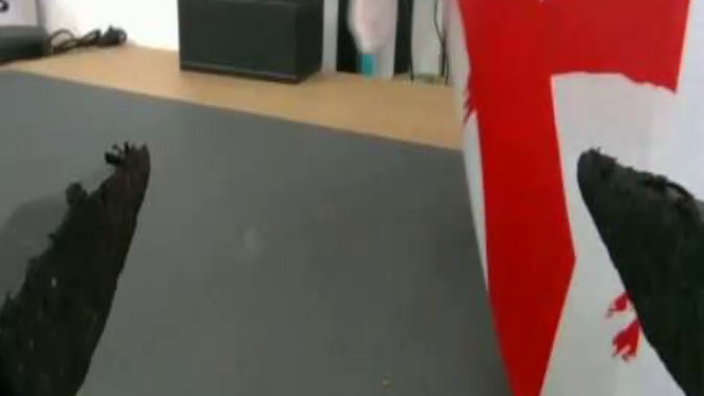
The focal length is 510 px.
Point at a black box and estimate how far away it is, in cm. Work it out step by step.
Location: (242, 30)
Endpoints: (179, 28), (323, 38)
Apparent span = √((323 − 179)² + (38 − 28)²) = 144 px
Real span ≈ 22.3 cm
Distance from the camera = focal length × real span / apparent span = 510 × 22.3 / 144 = 79.0 cm
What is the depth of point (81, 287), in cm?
9.4
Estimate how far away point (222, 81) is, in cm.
76.4
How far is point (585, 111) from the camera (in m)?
0.176
